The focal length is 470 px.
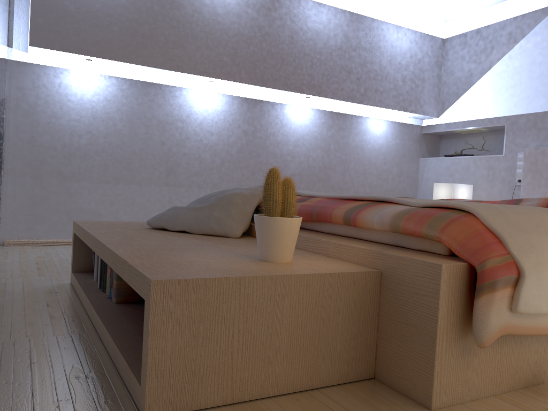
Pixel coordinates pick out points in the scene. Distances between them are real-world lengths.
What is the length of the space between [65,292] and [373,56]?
3.60 m

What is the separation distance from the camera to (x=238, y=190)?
2.12 m

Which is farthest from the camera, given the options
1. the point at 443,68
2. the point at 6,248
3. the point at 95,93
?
the point at 443,68

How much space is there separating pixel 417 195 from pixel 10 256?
3.99m

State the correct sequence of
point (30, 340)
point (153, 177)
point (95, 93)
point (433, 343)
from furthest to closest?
point (153, 177)
point (95, 93)
point (30, 340)
point (433, 343)

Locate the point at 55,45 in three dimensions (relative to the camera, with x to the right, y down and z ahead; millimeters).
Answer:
(-1491, -1096, 3245)

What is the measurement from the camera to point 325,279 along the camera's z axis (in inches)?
48.5

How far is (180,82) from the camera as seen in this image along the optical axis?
3902mm

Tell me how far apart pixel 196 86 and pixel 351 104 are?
153cm

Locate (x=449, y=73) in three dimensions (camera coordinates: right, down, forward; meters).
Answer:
(1.83, -1.37, 4.93)

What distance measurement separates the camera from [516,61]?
428cm

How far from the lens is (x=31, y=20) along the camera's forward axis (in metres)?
3.17

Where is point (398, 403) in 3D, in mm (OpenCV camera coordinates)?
(312, 493, 1183)

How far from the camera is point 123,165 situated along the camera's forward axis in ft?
12.2

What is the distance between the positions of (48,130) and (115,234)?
6.64 feet

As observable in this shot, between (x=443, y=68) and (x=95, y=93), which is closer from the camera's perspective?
(x=95, y=93)

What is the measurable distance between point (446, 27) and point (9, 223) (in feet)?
14.8

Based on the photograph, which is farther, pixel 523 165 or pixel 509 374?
pixel 523 165

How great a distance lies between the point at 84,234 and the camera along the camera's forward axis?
1.95 meters

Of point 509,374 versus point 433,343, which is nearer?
point 433,343

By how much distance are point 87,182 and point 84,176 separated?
5cm

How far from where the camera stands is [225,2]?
381 cm

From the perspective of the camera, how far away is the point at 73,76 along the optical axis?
3515mm
